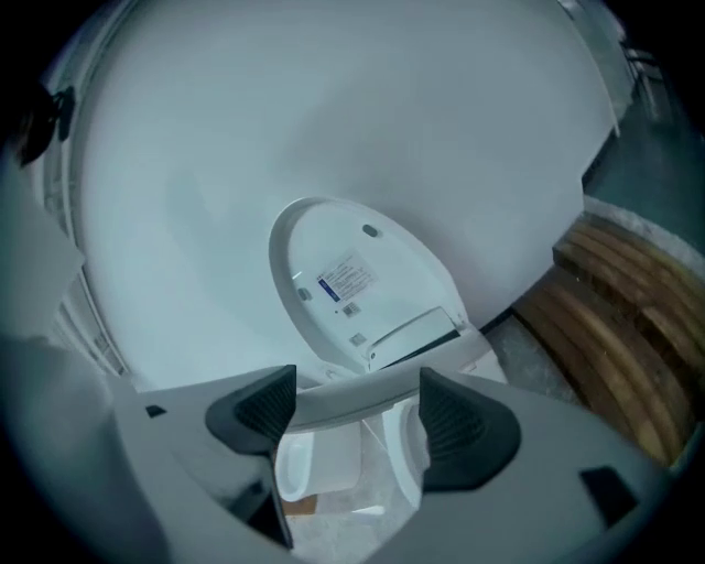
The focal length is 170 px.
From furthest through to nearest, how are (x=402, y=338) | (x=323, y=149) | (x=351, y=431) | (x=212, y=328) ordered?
(x=351, y=431) > (x=212, y=328) > (x=402, y=338) > (x=323, y=149)

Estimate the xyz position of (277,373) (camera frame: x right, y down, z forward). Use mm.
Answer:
(-38, 43, 73)

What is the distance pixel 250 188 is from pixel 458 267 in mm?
710

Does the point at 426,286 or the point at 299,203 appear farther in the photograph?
the point at 426,286

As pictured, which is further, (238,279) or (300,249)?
(238,279)

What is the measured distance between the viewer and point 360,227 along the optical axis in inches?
15.10

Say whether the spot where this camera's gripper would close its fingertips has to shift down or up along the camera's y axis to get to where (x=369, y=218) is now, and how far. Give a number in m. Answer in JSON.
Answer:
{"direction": "up", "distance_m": 0.208}

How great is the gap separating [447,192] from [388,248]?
25.5 cm

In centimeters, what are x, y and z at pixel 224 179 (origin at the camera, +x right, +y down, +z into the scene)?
(-37.5, -31.3, 35.8)

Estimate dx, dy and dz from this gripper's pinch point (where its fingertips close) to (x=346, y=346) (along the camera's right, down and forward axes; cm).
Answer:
(-1.8, 14.5, 43.3)

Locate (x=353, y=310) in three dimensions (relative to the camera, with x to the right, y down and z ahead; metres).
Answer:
(-0.003, 0.067, 0.485)

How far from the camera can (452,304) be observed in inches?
16.04

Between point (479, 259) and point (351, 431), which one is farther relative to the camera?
point (351, 431)

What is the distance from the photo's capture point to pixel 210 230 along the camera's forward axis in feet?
1.430

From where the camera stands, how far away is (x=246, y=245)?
1.536ft

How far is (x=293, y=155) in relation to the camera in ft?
1.135

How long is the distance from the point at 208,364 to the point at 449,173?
5.253ft

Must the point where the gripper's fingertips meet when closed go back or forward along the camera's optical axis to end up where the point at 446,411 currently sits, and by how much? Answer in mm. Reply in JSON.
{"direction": "back", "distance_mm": 50}

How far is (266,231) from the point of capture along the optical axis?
447mm

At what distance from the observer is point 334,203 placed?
36.1cm

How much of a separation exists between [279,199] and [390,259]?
1.118 feet

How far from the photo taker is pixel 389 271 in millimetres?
420

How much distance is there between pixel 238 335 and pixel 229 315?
5.01 inches

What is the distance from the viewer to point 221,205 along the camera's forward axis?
1.305ft

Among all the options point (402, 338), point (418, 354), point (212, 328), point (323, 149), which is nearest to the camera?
point (323, 149)

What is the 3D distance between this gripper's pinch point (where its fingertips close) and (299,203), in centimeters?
37.8

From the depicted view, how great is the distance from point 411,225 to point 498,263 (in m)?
0.417
